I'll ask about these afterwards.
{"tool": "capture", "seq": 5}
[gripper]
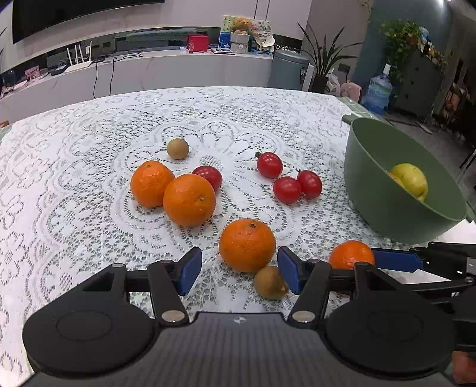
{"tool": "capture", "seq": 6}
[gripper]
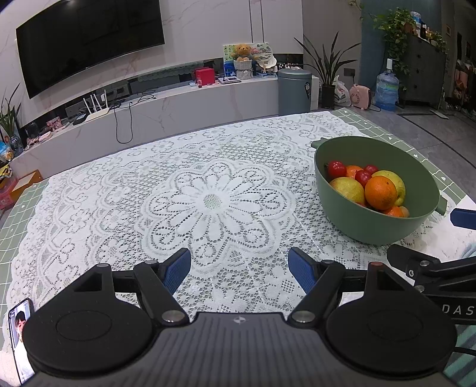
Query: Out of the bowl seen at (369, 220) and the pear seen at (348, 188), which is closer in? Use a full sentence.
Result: From the camera's viewpoint, the closer of the bowl seen at (369, 220) and the pear seen at (348, 188) is the bowl.
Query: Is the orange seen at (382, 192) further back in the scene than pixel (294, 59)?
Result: Nope.
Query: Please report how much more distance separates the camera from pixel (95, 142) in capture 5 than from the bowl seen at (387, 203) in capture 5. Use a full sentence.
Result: The difference in camera distance, pixel (95, 142) in capture 5 minus the bowl seen at (387, 203) in capture 5, is 9.6 cm.
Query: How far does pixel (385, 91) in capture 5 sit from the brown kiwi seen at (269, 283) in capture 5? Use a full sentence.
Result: The brown kiwi seen at (269, 283) in capture 5 and pixel (385, 91) in capture 5 sit about 251.5 cm from each other.
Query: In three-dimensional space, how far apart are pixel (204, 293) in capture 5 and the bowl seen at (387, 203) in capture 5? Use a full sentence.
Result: The real-world distance between pixel (204, 293) in capture 5 and the bowl seen at (387, 203) in capture 5 is approximately 18.6 cm.
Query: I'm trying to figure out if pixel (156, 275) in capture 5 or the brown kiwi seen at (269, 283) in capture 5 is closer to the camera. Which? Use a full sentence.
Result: Between pixel (156, 275) in capture 5 and the brown kiwi seen at (269, 283) in capture 5, the lens is nearest to pixel (156, 275) in capture 5.
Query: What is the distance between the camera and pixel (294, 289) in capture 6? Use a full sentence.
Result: The range from the camera to pixel (294, 289) in capture 6 is 23.4 cm.
